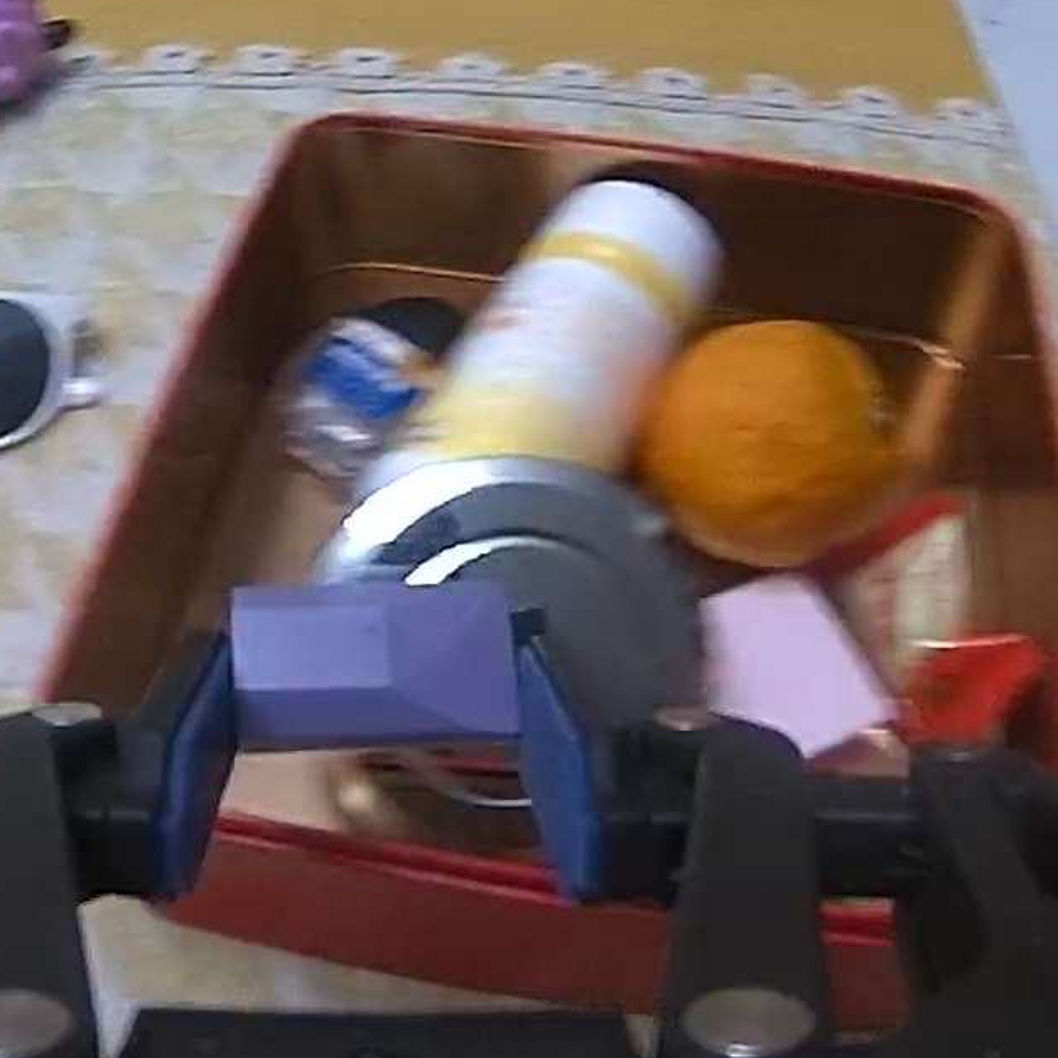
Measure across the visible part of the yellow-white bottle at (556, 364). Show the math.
Actual size: about 4.4 cm
Edges: (476, 311), (640, 421)
Apparent size = sqrt((640 - 476)^2 + (421 - 311)^2) = 197 px
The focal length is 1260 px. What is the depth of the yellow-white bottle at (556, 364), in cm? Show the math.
Depth = focal length * actual size / apparent size = 1260 * 4.4 / 197 = 28.1 cm
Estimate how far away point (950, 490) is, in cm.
28.9
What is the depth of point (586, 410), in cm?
25.9
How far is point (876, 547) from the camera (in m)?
0.261
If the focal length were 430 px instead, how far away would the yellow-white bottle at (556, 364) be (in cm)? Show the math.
Depth = focal length * actual size / apparent size = 430 * 4.4 / 197 = 9.6 cm
